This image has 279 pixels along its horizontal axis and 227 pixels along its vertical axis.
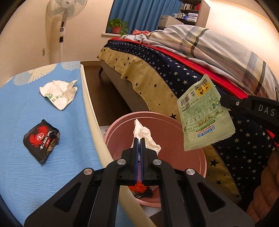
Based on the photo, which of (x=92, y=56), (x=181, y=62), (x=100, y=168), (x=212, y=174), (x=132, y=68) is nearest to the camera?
(x=100, y=168)

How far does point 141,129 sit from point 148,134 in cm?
1.2

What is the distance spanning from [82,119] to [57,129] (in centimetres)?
5.2

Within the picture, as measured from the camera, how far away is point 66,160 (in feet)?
0.38

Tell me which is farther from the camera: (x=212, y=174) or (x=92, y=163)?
(x=212, y=174)

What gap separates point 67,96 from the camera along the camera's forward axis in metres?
0.21

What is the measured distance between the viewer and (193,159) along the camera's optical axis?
0.826 feet

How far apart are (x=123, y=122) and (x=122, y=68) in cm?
43.4

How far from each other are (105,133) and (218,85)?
0.52 m

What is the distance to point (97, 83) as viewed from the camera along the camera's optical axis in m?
1.02

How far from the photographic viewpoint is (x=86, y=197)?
0.138 ft

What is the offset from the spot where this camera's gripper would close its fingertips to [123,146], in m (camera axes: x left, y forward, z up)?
(0.050, 0.199, -0.070)

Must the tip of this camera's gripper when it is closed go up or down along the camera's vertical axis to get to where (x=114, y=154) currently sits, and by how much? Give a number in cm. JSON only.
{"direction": "down", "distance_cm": 8.1}

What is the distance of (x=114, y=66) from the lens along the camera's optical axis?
689 mm

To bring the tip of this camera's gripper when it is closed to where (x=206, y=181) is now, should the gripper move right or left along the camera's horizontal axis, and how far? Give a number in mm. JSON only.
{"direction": "right", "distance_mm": 44}

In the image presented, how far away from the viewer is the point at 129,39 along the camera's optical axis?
1.967ft

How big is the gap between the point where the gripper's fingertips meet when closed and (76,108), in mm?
147

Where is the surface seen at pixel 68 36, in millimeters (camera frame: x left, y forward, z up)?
(891, 860, 977)

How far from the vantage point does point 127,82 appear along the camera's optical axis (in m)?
0.55

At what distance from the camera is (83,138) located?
0.15m

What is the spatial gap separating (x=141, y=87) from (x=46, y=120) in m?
0.37

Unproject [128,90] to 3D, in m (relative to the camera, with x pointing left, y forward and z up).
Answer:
(0.061, 0.560, 0.126)

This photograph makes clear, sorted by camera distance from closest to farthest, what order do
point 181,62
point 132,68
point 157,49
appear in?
point 181,62 → point 157,49 → point 132,68

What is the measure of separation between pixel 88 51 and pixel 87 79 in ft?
1.69

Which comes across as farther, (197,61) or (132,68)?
(132,68)

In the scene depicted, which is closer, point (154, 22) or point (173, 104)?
point (173, 104)

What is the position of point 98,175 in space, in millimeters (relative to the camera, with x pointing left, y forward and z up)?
(31, 65, -45)
